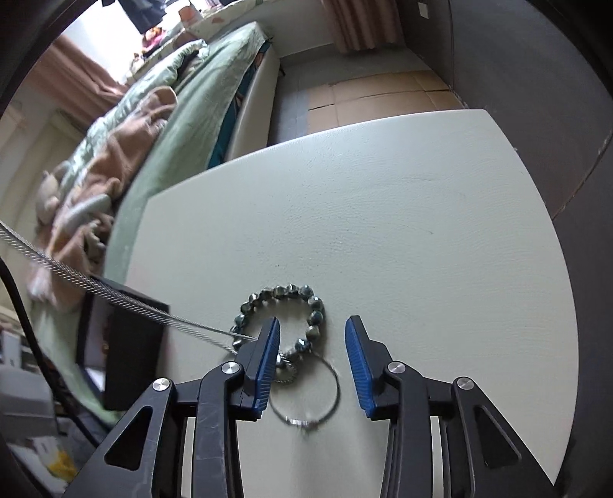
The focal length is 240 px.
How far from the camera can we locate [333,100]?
88.9cm

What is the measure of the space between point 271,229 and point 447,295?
13.4 centimetres

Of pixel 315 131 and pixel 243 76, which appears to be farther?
pixel 315 131

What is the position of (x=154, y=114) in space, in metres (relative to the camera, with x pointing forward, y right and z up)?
(0.370, -0.357, 0.342)

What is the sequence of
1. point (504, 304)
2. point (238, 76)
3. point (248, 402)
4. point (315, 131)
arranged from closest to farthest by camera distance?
point (248, 402)
point (504, 304)
point (238, 76)
point (315, 131)

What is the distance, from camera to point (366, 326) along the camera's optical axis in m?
0.133

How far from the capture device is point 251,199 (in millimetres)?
199

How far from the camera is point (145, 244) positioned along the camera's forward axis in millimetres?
244

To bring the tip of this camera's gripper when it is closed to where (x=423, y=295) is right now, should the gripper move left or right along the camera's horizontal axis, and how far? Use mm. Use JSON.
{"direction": "right", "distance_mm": 65}

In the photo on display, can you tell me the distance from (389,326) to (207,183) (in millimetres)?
229

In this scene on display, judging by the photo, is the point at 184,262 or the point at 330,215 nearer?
the point at 330,215

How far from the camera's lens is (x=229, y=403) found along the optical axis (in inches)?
2.53

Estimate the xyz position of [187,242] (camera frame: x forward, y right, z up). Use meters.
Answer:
(0.212, -0.122, 0.021)

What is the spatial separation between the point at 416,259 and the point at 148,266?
266mm

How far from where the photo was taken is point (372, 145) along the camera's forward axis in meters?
0.174

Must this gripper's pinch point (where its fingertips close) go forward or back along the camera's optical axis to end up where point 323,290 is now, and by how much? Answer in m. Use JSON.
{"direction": "forward", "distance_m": 0.021}

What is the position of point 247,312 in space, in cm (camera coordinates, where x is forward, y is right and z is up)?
(16.1, -4.4, -3.4)

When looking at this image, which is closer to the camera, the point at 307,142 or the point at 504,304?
the point at 504,304

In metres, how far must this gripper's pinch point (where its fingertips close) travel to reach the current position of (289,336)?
0.026

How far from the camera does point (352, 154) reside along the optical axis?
17.8 centimetres

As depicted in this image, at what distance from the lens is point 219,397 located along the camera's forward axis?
62mm

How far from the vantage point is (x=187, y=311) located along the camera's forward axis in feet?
0.604

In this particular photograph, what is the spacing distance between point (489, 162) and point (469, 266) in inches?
3.59

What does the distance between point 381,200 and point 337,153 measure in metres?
0.062

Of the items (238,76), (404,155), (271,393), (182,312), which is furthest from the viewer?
(238,76)

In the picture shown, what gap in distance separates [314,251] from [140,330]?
6.55 inches

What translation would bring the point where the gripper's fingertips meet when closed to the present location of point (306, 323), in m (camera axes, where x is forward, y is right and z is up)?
(0.017, -0.003, -0.001)
